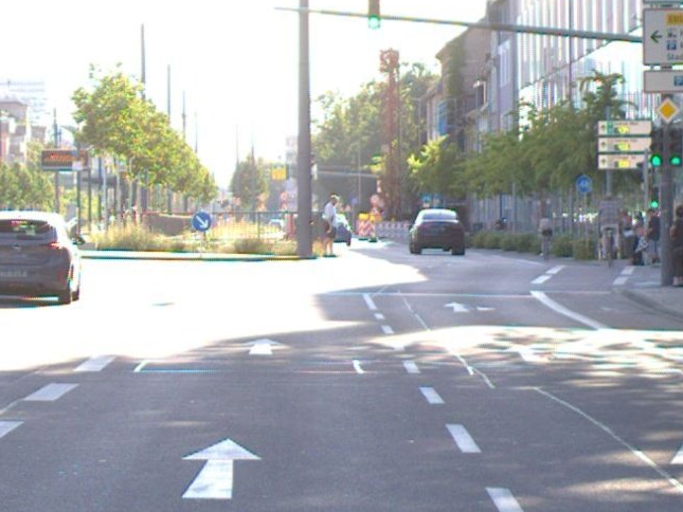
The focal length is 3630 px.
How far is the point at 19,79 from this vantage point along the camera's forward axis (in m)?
74.5

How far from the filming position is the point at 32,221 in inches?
2268

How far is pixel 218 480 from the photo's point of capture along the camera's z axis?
1956 cm

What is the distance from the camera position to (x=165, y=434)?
77.4 feet

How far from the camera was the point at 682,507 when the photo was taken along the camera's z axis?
60.8ft

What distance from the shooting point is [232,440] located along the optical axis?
2317 cm

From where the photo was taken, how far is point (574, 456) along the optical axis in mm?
21830
